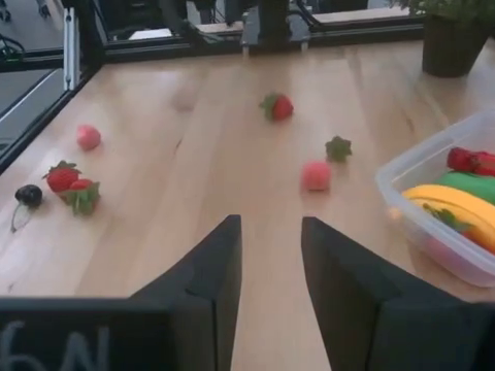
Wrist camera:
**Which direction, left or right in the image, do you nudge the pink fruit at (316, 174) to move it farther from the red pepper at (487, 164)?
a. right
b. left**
b.

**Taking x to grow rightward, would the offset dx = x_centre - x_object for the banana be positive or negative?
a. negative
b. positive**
a.

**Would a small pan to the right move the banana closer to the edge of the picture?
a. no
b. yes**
a.

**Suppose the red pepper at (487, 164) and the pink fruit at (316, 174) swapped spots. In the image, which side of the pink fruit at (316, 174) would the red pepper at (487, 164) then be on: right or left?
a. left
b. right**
a.

